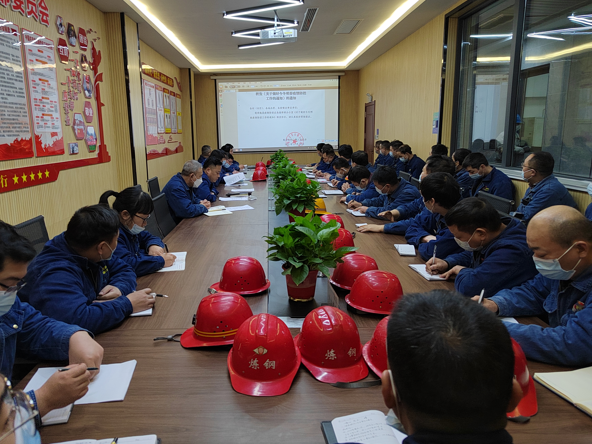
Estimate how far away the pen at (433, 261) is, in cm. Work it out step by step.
Edges: (435, 244), (431, 274)
Real size parallel to the image plane ≈ 14.4 cm
Size in the image = √((435 - 431)² + (274 - 244)²) = 30 px
Focal length ≈ 440 px
Distance = focal length × real size / size in the image = 440 × 14.4 / 30 = 211.2 cm
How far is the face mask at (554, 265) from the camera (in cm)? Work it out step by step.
Edges: (538, 271), (580, 259)
Real size parallel to the image plane ≈ 14.1 cm
Size in the image = √((580 - 538)² + (271 - 259)²) = 44 px
Distance = focal length × real size / size in the image = 440 × 14.1 / 44 = 141.0 cm
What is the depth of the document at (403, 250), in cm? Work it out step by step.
Edges: (394, 244), (415, 255)
Real size parallel to the image plane ≈ 14.5 cm
Size in the image = √((415 - 394)² + (255 - 244)²) = 24 px
Distance = focal length × real size / size in the image = 440 × 14.5 / 24 = 265.8 cm
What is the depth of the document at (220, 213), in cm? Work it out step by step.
Edges: (204, 213), (230, 211)
Real size parallel to the image plane ≈ 23.7 cm
Size in the image = √((230 - 204)² + (213 - 211)²) = 26 px
Distance = focal length × real size / size in the image = 440 × 23.7 / 26 = 401.1 cm
